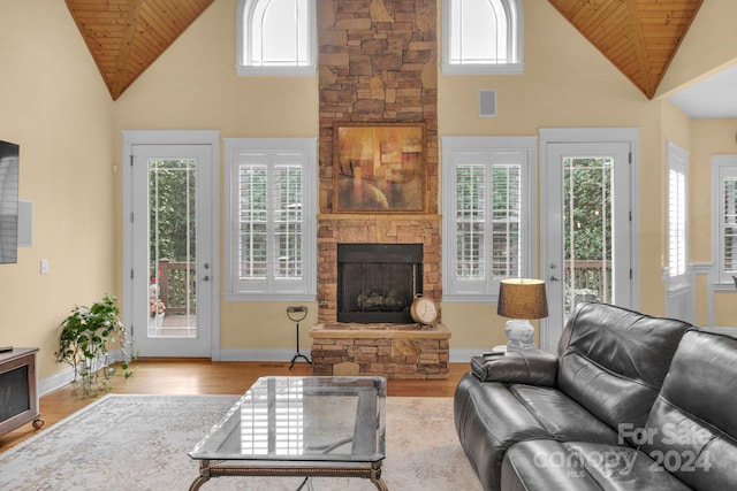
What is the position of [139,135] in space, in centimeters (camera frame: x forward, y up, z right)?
(519, 125, -258)

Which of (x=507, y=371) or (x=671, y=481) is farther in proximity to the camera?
(x=507, y=371)

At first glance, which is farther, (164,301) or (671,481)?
(164,301)

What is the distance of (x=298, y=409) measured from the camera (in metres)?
2.63

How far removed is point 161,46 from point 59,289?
2806mm

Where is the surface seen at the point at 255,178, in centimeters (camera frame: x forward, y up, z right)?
(519, 75, -128)

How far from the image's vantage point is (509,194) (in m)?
5.15

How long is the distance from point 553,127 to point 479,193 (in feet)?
3.63

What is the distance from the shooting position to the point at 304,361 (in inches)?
200

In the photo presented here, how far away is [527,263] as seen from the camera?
5.14 metres

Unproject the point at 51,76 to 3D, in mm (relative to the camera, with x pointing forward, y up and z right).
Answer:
(4195, 1546, -2898)

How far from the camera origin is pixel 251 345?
5.20m

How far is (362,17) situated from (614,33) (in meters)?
2.65

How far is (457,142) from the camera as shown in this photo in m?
5.14

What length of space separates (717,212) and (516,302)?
182 inches

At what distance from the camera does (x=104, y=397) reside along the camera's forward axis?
157 inches

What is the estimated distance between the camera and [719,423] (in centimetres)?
167

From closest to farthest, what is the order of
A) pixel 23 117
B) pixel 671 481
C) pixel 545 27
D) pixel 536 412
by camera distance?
pixel 671 481 < pixel 536 412 < pixel 23 117 < pixel 545 27

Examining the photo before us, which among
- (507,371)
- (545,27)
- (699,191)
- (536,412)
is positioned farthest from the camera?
(699,191)

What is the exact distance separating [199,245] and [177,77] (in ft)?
6.27

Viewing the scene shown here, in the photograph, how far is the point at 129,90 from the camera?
17.0 feet

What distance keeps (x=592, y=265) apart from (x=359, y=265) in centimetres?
261

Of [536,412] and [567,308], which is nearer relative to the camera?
[536,412]
